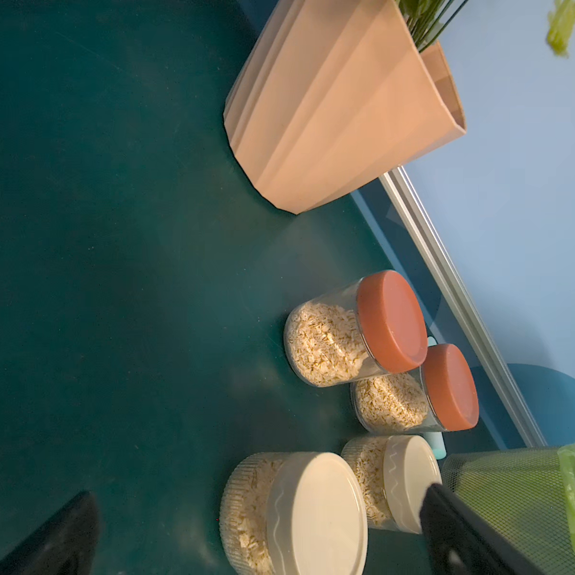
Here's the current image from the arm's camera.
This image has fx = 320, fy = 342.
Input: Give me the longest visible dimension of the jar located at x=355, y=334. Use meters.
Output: 0.121 m
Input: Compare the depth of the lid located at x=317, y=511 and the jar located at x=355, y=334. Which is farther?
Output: The jar
